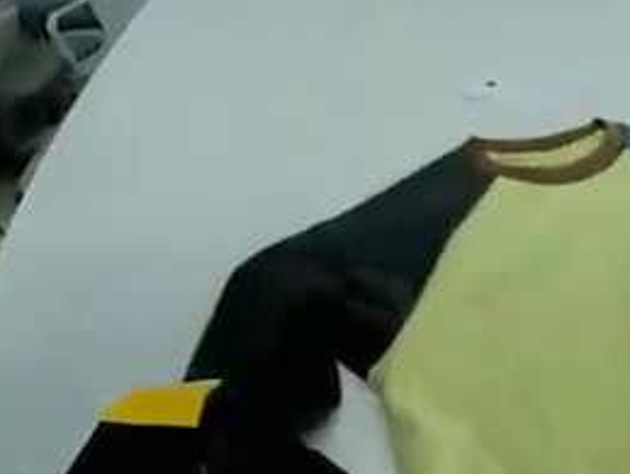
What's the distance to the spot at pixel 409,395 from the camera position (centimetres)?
24.8

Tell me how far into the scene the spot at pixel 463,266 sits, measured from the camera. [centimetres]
30.3

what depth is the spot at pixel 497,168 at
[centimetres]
36.5

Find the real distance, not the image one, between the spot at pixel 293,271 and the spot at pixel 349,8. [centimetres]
54.0

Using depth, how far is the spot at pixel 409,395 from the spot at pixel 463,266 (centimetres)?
9.4

